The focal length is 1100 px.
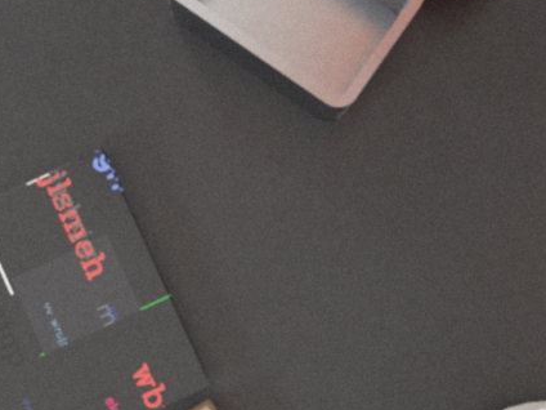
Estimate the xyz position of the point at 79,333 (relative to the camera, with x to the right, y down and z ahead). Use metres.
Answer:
(-0.103, 0.068, 0.576)

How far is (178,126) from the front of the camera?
61.0cm

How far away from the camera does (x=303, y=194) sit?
2.004 ft

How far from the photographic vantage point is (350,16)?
61.4cm

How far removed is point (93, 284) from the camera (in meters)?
0.58

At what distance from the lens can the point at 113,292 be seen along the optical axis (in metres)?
0.58

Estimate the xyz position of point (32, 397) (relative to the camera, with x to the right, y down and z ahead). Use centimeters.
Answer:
(-12.8, 10.2, 57.3)

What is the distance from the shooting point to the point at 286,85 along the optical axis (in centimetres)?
57.9

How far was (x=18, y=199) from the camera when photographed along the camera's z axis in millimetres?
578

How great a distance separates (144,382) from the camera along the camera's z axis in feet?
1.89

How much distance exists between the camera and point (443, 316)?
0.61 metres
